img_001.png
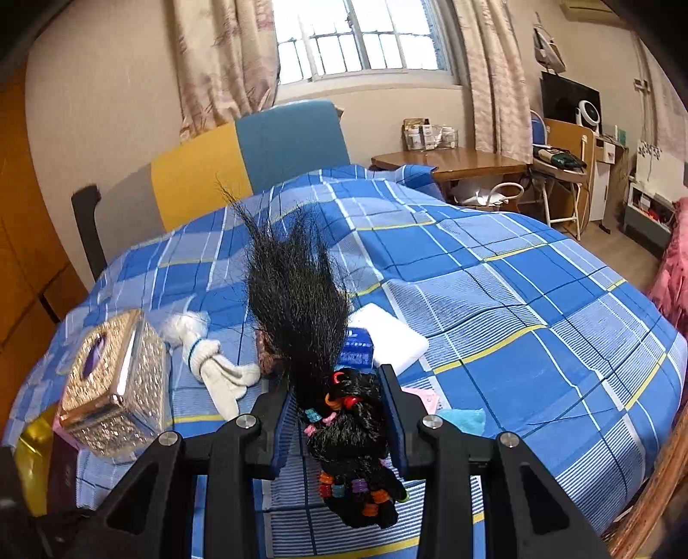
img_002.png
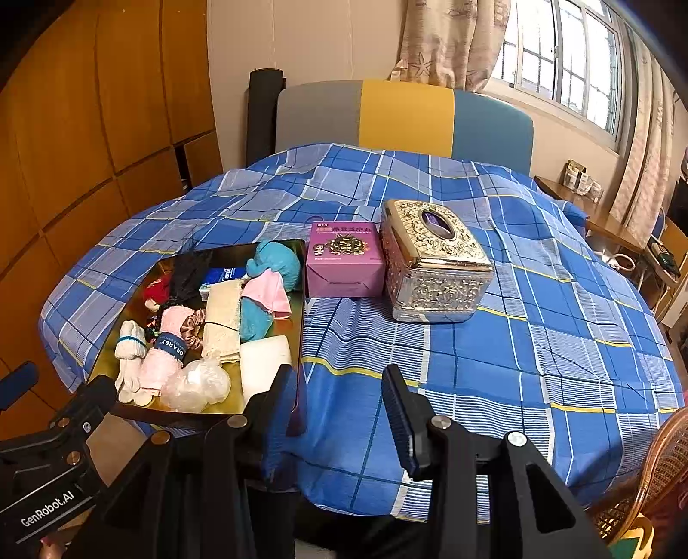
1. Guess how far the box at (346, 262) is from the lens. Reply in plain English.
Close to 33.3 cm.
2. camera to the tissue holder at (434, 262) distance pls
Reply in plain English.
27.0 cm or so.
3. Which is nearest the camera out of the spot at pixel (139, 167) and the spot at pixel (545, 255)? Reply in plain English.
Looks like the spot at pixel (545, 255).
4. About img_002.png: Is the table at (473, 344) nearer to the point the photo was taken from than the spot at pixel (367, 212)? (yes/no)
yes
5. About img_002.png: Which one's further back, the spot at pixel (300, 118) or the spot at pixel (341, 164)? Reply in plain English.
That's the spot at pixel (300, 118).
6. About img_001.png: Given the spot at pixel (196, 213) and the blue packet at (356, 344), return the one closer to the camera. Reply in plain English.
The blue packet at (356, 344) is nearer the lens.
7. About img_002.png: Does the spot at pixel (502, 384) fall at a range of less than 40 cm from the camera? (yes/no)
yes
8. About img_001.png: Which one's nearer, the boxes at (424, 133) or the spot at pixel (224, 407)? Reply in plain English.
The spot at pixel (224, 407) sits closer.
